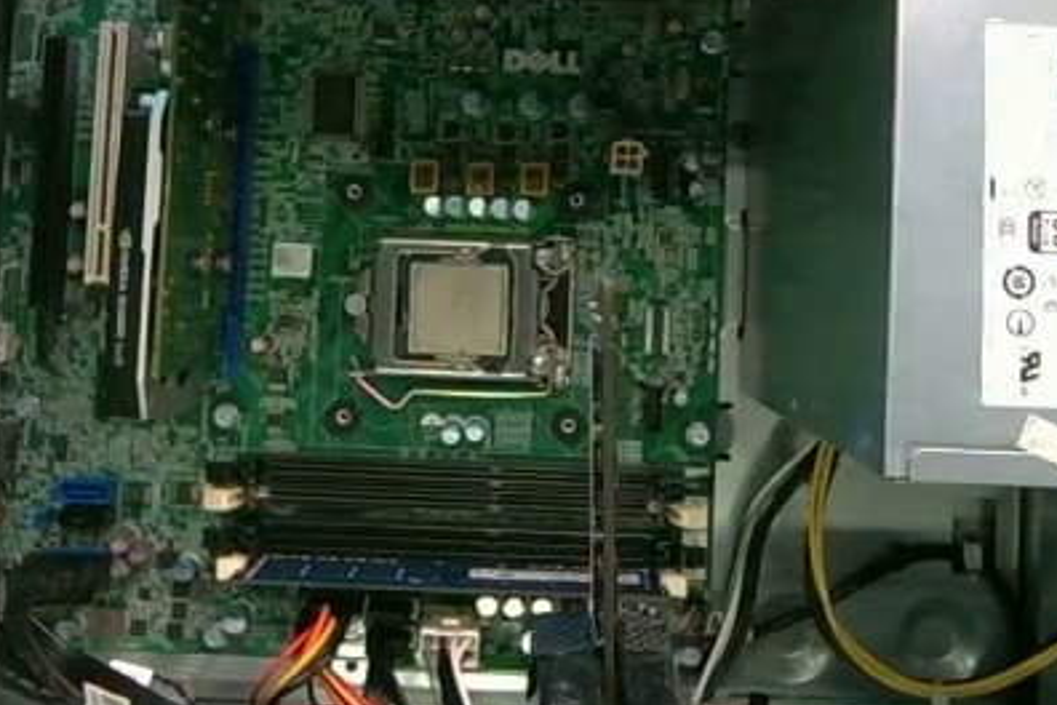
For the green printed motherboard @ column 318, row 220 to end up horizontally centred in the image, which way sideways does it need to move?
right
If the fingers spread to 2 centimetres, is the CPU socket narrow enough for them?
no
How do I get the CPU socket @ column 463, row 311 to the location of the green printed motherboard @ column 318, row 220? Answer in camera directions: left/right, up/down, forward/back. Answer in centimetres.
4.9 centimetres to the left / 3.0 centimetres up / 0.6 centimetres forward
